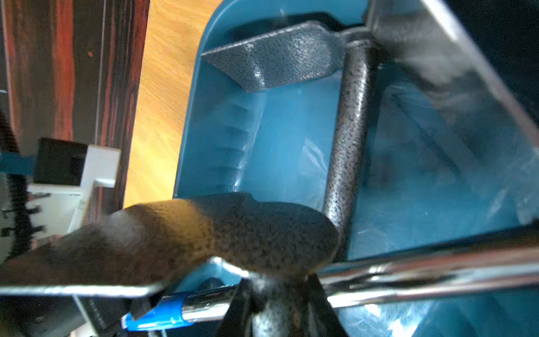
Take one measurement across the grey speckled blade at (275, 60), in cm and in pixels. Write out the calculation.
Real size ≈ 9.4 cm
Edge pixels: (227, 74), (344, 41)
Apparent size = √((344 − 227)² + (74 − 41)²) = 122 px
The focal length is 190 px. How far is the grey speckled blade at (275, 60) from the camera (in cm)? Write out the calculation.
Depth = focal length × real size ÷ apparent size = 190 × 9.4 ÷ 122 = 14.6 cm
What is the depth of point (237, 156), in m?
0.22
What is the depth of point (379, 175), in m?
0.15
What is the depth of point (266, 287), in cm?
6.1
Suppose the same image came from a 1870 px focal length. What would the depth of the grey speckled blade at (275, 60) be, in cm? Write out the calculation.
Depth = focal length × real size ÷ apparent size = 1870 × 9.4 ÷ 122 = 144.1 cm
